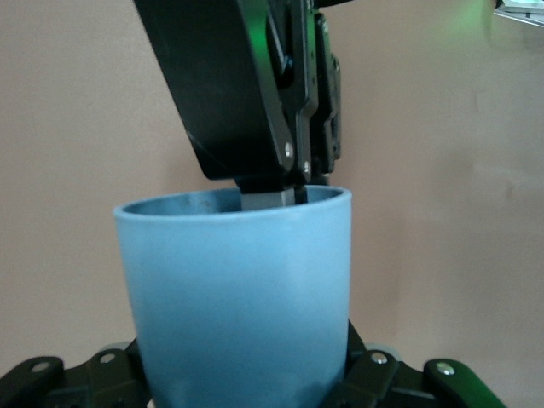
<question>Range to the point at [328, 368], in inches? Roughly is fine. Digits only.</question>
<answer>4</answer>
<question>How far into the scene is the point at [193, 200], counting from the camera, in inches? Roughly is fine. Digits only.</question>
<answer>5</answer>
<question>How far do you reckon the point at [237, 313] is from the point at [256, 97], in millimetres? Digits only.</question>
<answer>57</answer>
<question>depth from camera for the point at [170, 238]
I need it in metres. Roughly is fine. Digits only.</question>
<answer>0.08</answer>
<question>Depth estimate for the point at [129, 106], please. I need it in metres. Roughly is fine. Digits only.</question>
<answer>0.39</answer>
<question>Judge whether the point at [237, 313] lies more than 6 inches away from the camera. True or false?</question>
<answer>false</answer>
